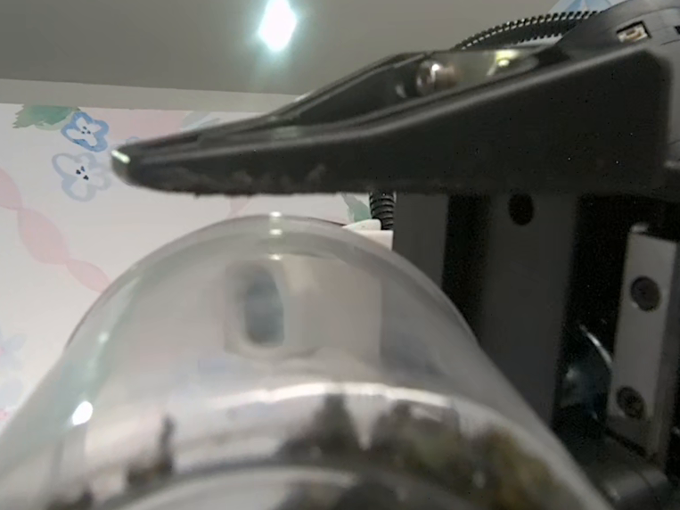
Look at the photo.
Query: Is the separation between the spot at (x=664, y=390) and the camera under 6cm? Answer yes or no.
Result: no
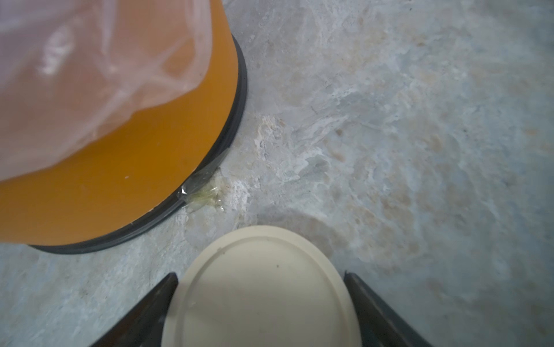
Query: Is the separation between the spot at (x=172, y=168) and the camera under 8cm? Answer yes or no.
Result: no
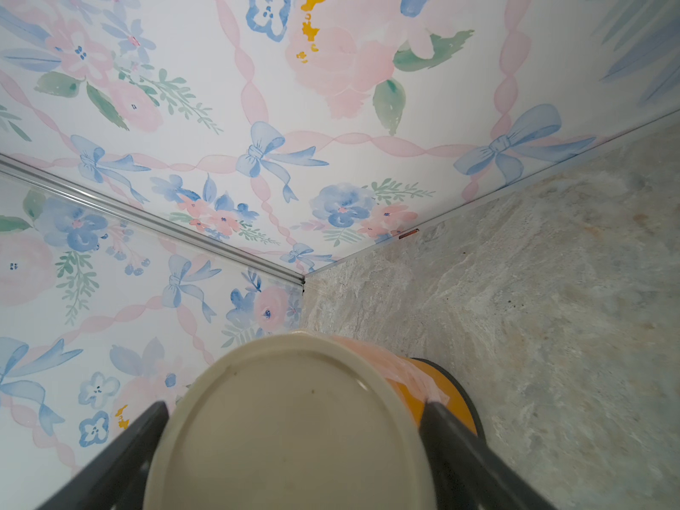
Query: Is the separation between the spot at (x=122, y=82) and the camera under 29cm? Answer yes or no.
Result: no
